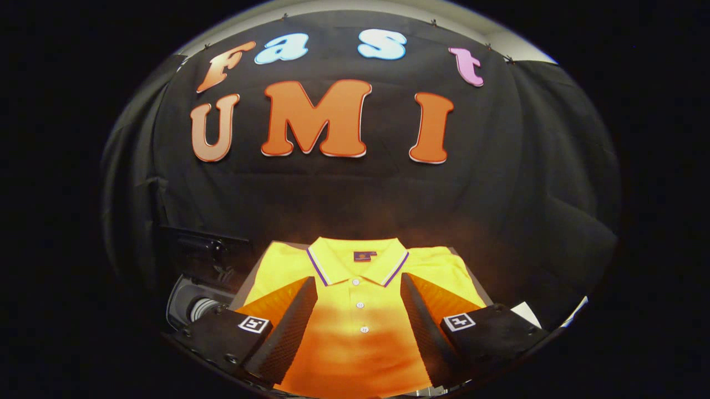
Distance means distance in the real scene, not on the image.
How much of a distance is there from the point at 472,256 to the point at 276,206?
107.5 cm

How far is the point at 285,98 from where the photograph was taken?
490 millimetres

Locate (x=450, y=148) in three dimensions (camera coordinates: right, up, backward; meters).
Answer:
(0.359, 0.247, -0.618)

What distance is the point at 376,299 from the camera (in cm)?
20.5

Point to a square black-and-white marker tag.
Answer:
[253, 324]

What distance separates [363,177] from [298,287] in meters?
0.562

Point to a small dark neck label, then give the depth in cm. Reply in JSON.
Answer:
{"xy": [364, 256], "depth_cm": 29.0}

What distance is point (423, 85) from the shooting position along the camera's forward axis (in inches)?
19.90

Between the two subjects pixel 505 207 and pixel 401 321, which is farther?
pixel 505 207

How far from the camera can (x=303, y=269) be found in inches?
9.81

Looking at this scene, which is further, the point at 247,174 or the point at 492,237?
the point at 492,237

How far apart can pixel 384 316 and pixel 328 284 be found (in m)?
0.093

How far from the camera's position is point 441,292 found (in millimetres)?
102

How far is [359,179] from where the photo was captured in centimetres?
65.1

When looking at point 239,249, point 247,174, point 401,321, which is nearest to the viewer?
point 401,321

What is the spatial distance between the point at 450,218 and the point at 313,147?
0.670 metres

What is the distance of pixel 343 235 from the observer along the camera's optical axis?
29.36 inches

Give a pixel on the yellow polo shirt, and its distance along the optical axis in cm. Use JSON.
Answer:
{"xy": [360, 310], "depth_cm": 18.7}

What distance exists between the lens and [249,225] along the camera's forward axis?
27.33 inches

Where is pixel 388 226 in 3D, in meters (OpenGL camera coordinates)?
(0.117, -0.116, -0.739)
